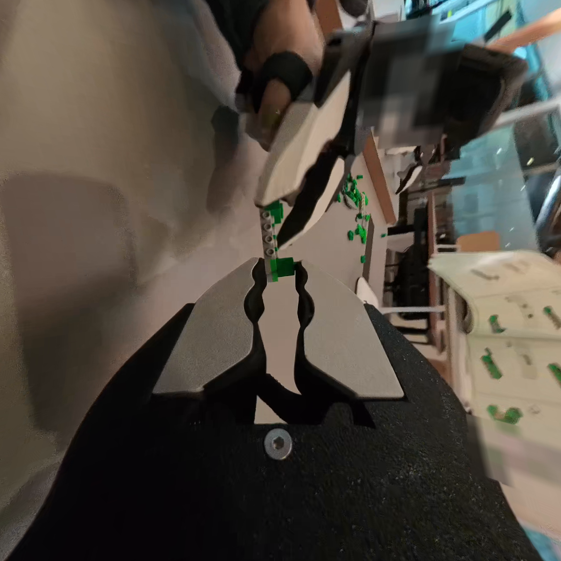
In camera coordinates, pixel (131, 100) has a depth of 6 inches.
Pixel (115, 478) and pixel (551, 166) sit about 232 inches from each other.
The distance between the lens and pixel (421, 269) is 69 inches.
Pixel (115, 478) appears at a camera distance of 2 inches.
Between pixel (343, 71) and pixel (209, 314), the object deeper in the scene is pixel (343, 71).
